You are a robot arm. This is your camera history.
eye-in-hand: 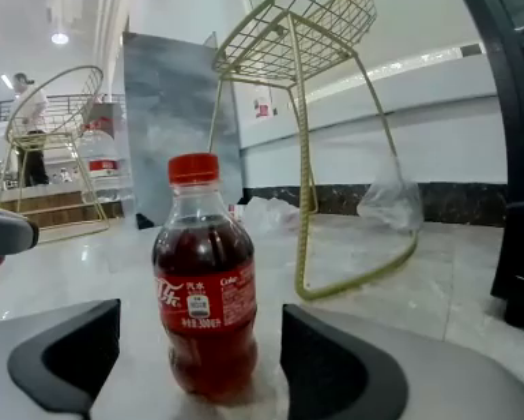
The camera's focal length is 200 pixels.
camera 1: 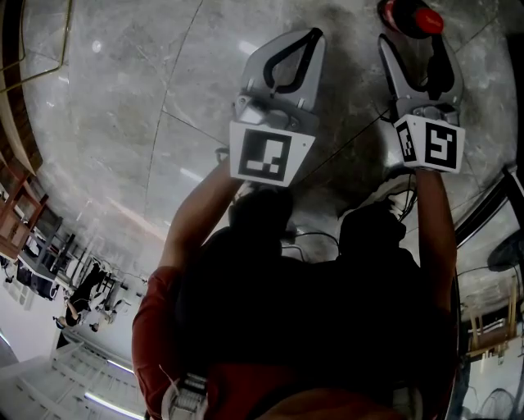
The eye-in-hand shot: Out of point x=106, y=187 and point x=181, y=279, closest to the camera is point x=181, y=279.
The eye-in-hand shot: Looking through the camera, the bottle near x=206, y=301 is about 0.092 m away.
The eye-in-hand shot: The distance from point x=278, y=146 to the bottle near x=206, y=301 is 0.830 m.
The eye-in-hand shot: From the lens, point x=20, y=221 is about 0.079 m away.
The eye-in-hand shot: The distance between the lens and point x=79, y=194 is 1.054 m.
